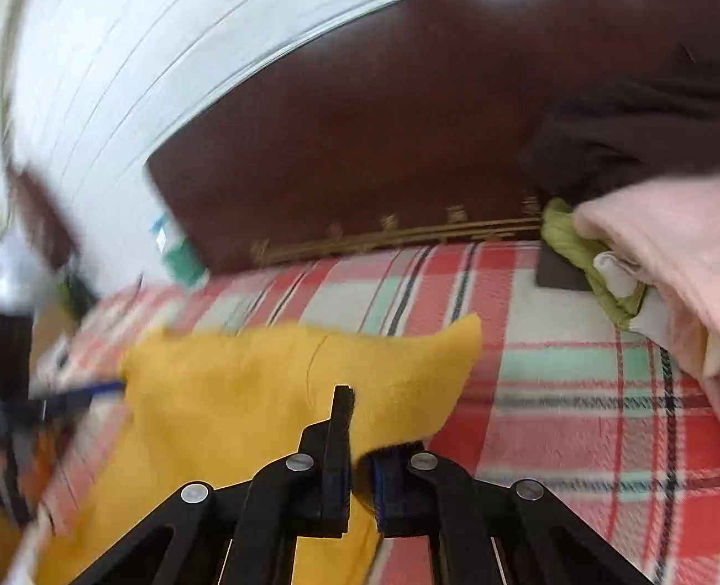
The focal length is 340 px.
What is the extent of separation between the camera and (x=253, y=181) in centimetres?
39.5

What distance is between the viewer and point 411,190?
0.294 metres

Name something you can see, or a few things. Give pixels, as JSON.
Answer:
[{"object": "yellow garment", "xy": [248, 377]}]

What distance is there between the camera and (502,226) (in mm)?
284

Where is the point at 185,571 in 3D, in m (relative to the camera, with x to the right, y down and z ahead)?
(-0.032, 0.051, 0.041)

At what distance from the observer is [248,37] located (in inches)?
11.55

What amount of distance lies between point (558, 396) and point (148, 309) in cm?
70.0

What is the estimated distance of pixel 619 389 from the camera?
0.488 feet

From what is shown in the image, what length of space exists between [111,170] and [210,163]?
35.8 centimetres

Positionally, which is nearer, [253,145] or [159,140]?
[253,145]

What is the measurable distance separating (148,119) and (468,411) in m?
0.587

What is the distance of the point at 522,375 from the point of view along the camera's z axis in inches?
7.46

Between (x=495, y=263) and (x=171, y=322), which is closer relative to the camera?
(x=495, y=263)

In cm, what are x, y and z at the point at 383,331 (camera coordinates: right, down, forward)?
(1.9, 3.1, 27.1)

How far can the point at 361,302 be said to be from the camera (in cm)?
31.2

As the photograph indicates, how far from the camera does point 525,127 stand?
0.717 feet

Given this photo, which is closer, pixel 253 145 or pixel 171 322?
pixel 253 145

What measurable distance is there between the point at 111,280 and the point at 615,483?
125.3 centimetres
